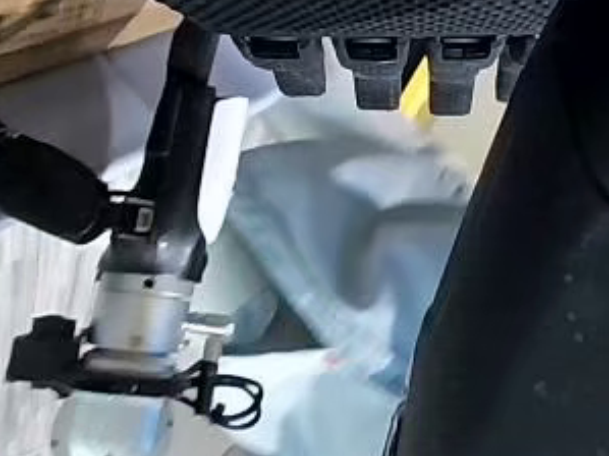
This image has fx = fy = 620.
**Question:** What distance separates the spot at pixel (115, 363) from the camera? Report lengths in meters. Answer in JSON.
**Answer:** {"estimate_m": 0.380}

**Question:** How far are the spot at pixel (552, 145) and the spot at pixel (559, 298) from each other? Report lengths in meters. Answer in JSON.
**Answer:** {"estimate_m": 0.018}

**Question:** Determine whether the spot at pixel (524, 131) is positioned farther from the camera than the spot at pixel (98, 43). Answer in JSON.
**Answer:** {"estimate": false}

**Question:** What is the depth value of the spot at pixel (591, 127)? Report lengths in meters. Answer in JSON.
**Answer:** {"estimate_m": 0.059}

**Question:** what is distance of the spot at pixel (172, 312) to the camera
Report lengths in meters. Answer in JSON.
**Answer:** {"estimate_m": 0.382}

**Question:** Distance of the spot at pixel (591, 127) relative to the spot at pixel (115, 363)? Report lengths in meters. Answer in JSON.
**Answer:** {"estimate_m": 0.356}

